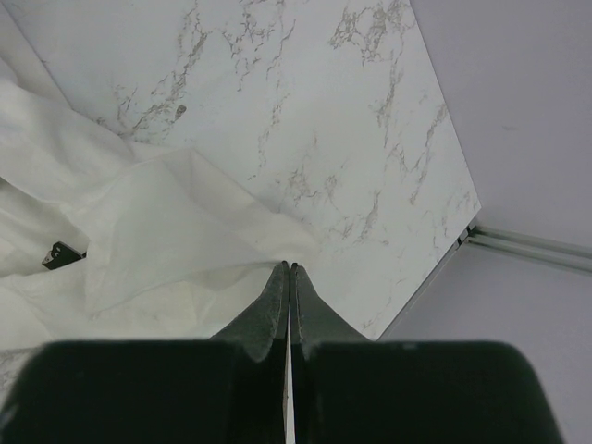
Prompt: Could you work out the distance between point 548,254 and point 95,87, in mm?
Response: Approximately 623 mm.

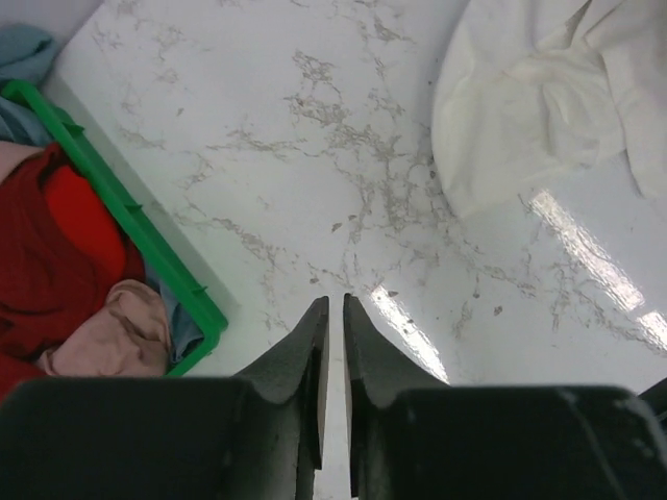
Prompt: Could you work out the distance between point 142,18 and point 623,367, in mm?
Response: Approximately 639 mm.

